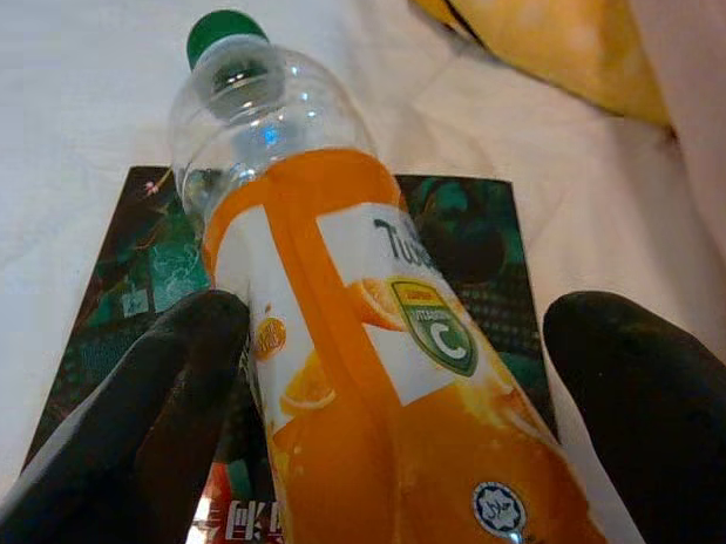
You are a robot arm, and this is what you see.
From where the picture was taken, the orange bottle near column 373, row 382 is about 8 cm away.
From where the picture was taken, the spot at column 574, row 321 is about 9 cm away.
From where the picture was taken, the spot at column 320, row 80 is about 14 cm away.
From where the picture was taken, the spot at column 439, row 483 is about 7 cm away.
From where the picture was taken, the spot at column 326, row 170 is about 11 cm away.
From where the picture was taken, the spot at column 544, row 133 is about 20 cm away.
